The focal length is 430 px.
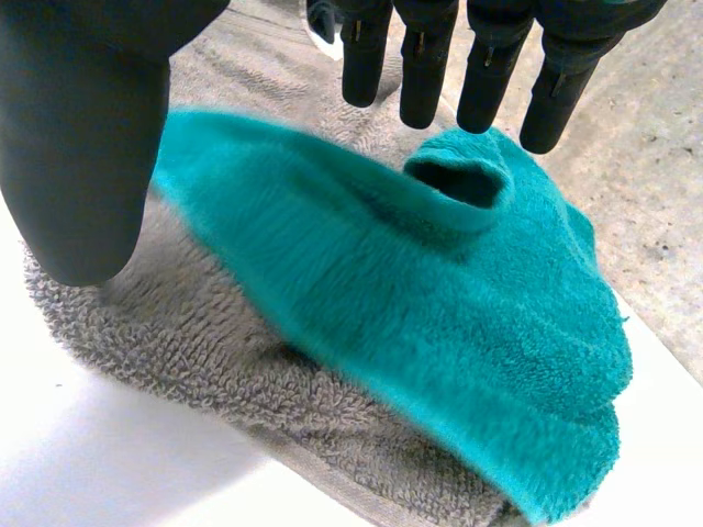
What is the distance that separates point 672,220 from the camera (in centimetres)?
52.0

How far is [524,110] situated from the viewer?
0.626m

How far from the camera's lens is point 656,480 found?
28.6 cm

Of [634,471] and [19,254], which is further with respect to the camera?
[634,471]

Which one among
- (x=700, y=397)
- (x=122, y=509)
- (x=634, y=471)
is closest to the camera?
(x=122, y=509)

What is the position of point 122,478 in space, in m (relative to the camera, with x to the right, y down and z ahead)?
(-0.063, 0.061, 0.120)

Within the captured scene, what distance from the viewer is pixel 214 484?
0.132 metres

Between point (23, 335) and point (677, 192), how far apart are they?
2.084 feet

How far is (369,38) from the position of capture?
0.478ft

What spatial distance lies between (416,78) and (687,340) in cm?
55.4

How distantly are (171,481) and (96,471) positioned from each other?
0.068 ft

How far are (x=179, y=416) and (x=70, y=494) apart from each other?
0.108ft

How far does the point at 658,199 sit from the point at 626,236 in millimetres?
56

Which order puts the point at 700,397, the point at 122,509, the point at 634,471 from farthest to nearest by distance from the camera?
the point at 700,397, the point at 634,471, the point at 122,509

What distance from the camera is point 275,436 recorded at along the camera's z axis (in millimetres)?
144

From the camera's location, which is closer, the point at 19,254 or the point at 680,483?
the point at 19,254

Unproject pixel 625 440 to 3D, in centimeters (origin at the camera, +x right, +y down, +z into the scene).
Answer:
(19.3, 12.6, 29.7)

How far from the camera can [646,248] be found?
0.538 meters

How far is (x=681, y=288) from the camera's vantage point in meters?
0.519

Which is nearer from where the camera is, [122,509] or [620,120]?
[122,509]

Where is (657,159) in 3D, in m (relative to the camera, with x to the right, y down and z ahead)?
(0.380, -0.123, 0.525)

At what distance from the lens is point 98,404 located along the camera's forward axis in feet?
0.416
